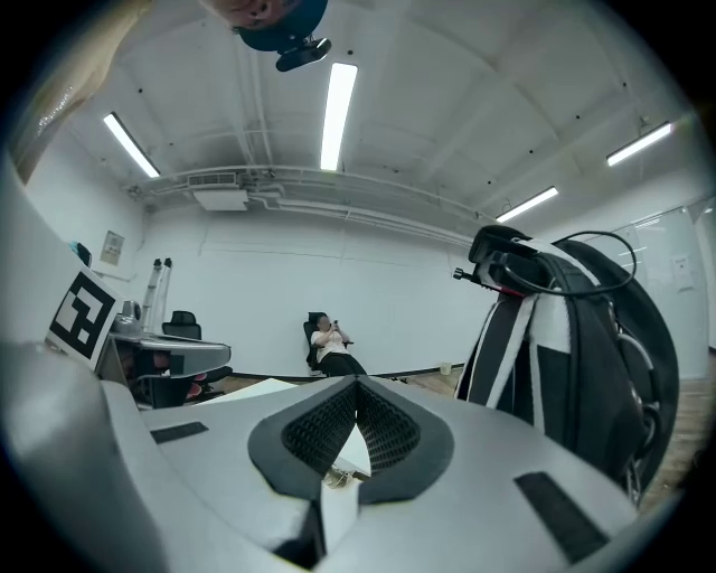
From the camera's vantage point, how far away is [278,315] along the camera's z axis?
2478mm

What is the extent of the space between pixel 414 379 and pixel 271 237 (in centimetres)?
349.6

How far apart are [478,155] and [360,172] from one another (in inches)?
83.77

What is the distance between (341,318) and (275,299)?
110.1 centimetres

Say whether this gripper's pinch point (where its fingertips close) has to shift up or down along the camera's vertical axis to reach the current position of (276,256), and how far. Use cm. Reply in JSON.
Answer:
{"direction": "up", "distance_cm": 58.5}

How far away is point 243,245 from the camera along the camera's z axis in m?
2.490

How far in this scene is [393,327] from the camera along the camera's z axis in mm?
2924

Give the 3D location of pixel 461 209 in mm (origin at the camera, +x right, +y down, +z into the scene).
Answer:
(2272, -1750, 3192)

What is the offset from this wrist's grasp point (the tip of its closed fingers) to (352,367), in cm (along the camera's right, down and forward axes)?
(-6.3, 94.4, 192.0)

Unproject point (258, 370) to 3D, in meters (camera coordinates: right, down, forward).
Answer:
(-1.555, 1.282, 2.270)

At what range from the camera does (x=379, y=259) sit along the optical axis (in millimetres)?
3067

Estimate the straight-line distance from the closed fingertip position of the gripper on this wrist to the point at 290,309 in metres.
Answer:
2.668

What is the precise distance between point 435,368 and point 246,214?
4615mm

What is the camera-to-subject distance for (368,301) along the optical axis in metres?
2.887

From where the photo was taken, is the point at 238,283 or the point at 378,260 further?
the point at 378,260

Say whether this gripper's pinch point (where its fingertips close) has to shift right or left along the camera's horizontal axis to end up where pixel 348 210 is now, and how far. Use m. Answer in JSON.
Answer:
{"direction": "left", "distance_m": 0.149}

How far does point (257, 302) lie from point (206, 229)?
1736 mm

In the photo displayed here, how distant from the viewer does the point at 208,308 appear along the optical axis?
2210 millimetres

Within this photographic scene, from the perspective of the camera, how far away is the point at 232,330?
2.262 meters

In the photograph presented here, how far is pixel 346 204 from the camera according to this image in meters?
2.728

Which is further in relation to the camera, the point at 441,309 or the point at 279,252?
the point at 441,309

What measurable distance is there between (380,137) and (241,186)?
2299 mm

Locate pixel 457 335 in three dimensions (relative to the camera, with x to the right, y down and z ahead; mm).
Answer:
(2096, 982, 3236)

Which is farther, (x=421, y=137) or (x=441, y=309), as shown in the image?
(x=441, y=309)

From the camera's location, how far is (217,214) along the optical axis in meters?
2.427
